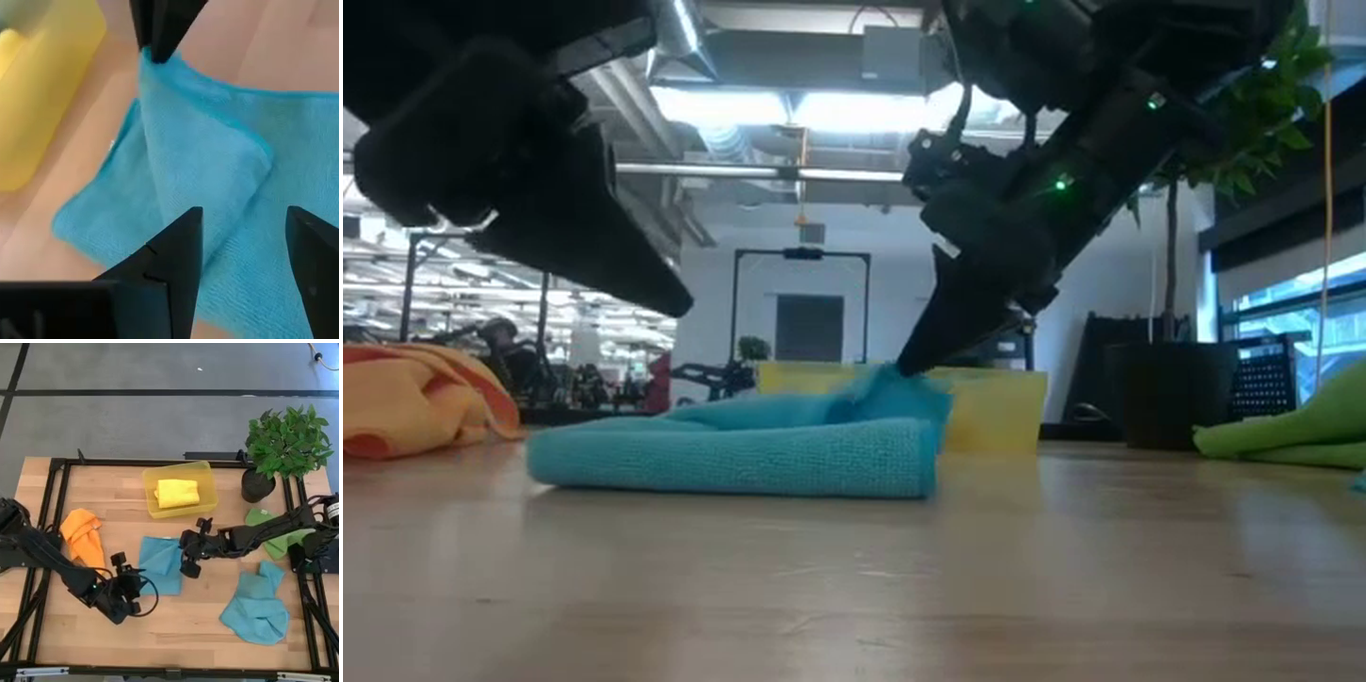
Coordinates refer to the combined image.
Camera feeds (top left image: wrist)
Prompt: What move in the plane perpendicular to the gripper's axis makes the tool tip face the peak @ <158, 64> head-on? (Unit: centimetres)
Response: left 4.7cm / up 5.4cm

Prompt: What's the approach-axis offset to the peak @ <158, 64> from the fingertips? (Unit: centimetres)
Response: 11.2cm

